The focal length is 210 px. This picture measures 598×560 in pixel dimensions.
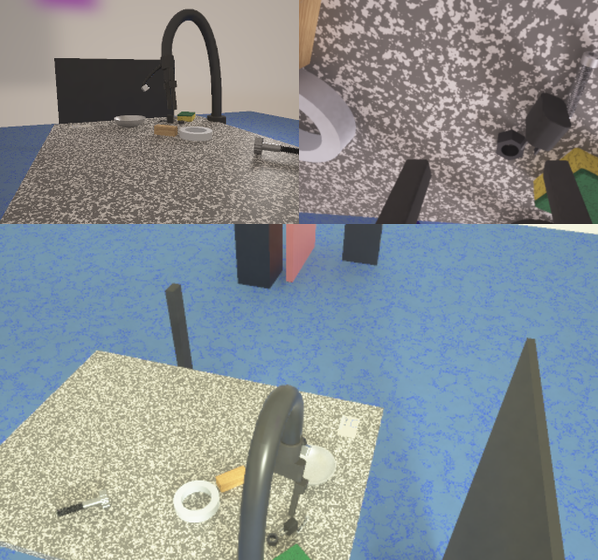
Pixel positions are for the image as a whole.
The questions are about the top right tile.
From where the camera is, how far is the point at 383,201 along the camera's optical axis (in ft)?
1.165

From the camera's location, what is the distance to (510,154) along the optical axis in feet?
0.658

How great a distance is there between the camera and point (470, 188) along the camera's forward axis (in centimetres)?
27.5

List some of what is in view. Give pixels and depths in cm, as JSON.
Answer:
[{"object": "bolt", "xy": [583, 79], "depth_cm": 13.4}, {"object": "plug", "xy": [546, 123], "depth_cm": 13.7}, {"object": "nut", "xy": [510, 149], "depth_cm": 20.5}]

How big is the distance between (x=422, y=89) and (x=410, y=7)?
2.76 inches

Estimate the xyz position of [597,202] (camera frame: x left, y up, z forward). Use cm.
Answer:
(-14.0, -8.6, 18.1)

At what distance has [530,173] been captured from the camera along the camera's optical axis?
0.227 meters

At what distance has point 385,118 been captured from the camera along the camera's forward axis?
23.5 centimetres

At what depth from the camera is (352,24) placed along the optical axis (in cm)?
17.6

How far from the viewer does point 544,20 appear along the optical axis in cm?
12.8

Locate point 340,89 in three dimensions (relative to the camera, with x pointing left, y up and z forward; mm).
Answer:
(99, 22, 226)

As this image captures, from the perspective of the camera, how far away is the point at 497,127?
0.654 feet
